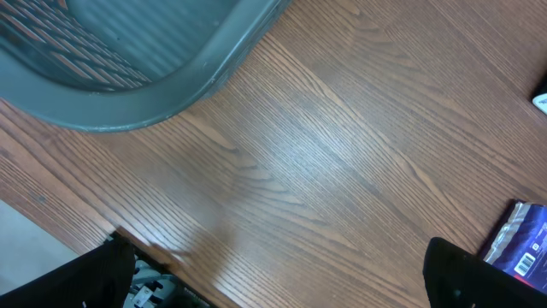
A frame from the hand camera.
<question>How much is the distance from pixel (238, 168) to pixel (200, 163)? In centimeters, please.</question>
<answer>5.6 centimeters</answer>
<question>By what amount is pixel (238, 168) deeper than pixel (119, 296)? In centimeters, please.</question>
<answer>33.2 centimeters</answer>
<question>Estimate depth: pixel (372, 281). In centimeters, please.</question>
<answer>44.7 centimeters</answer>
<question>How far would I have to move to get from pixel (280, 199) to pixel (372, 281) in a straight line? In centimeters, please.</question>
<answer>20.3 centimeters</answer>
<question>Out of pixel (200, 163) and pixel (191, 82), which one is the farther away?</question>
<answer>Pixel (200, 163)</answer>
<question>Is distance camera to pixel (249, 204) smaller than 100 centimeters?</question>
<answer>Yep</answer>
